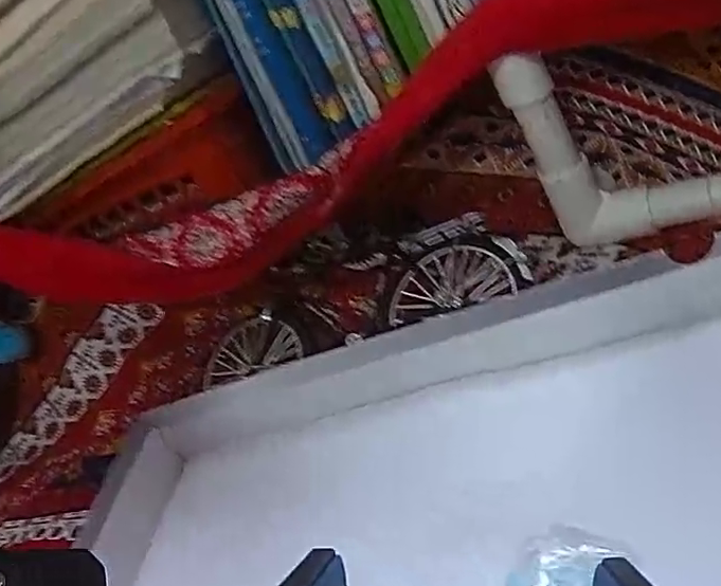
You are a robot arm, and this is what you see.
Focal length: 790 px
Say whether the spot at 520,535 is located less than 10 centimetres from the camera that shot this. no
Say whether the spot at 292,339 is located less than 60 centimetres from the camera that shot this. yes
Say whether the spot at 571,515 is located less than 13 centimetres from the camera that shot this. no
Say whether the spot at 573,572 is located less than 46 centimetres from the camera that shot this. yes
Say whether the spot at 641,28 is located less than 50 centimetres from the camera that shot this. yes
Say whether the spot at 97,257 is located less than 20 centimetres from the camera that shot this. no
